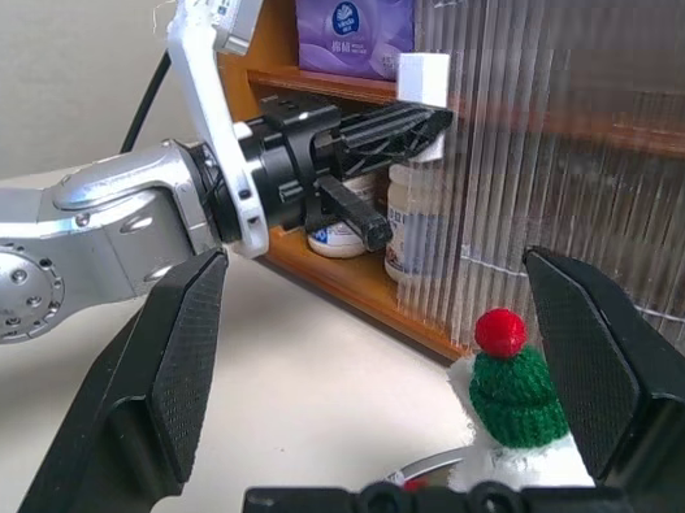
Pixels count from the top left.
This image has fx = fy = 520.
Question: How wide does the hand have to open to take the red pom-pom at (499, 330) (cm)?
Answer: 1.4

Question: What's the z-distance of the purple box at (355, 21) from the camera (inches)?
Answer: 12.4

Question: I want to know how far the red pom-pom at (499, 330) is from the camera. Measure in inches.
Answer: 5.7

